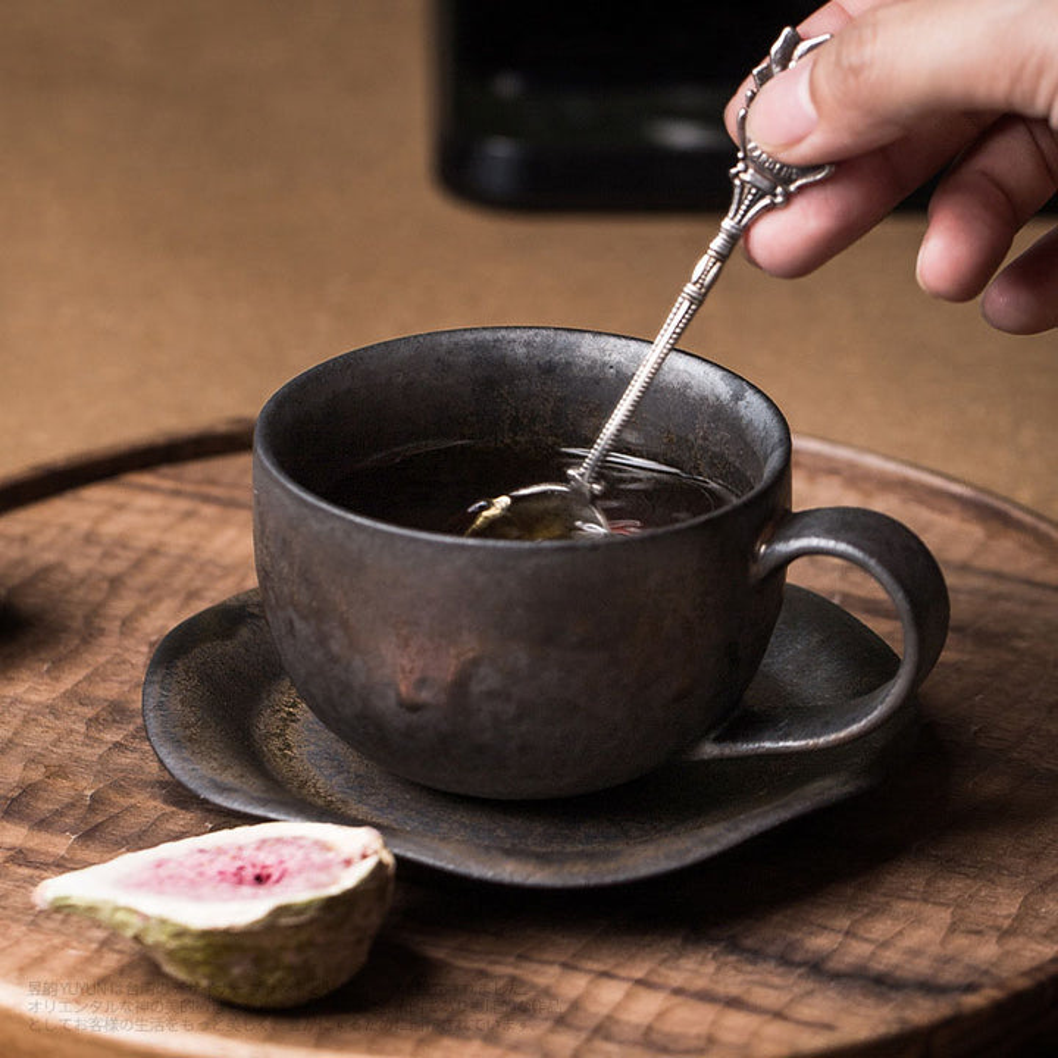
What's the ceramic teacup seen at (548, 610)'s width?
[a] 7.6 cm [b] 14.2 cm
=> a
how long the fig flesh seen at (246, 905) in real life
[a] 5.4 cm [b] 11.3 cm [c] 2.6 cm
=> a
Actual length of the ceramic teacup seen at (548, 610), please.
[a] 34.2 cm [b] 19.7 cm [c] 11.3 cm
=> c
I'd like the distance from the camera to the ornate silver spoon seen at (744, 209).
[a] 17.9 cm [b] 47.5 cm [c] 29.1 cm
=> b
